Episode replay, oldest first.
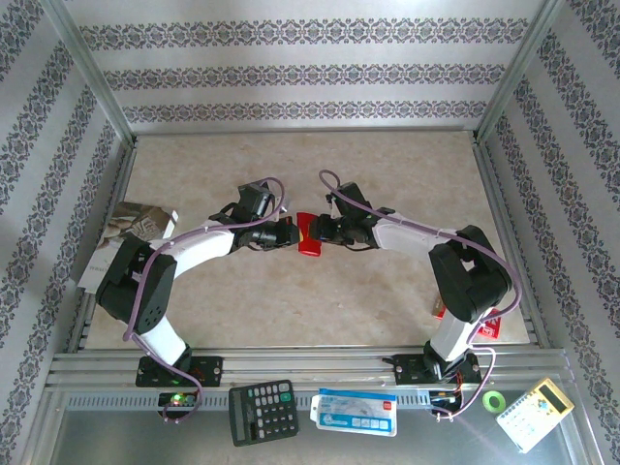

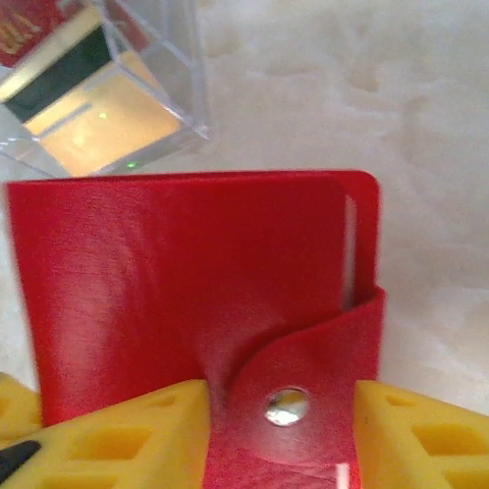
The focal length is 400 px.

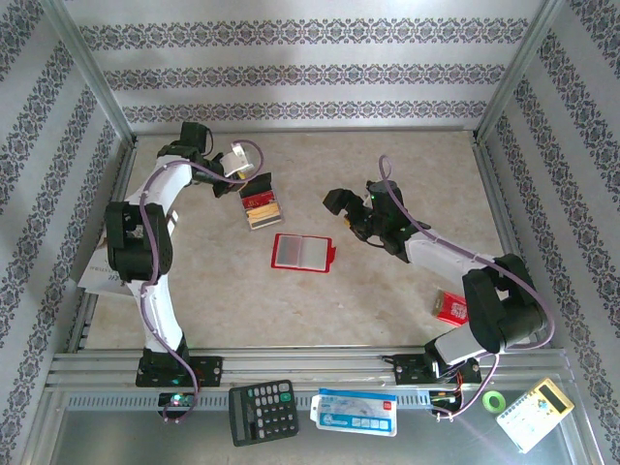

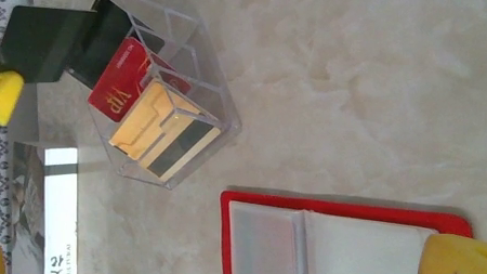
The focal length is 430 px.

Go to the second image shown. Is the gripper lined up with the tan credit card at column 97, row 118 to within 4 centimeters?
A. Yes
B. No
B.
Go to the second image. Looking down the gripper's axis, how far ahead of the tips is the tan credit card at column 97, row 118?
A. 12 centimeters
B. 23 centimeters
A.
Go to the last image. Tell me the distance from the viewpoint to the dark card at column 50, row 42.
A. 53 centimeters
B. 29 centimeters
B.
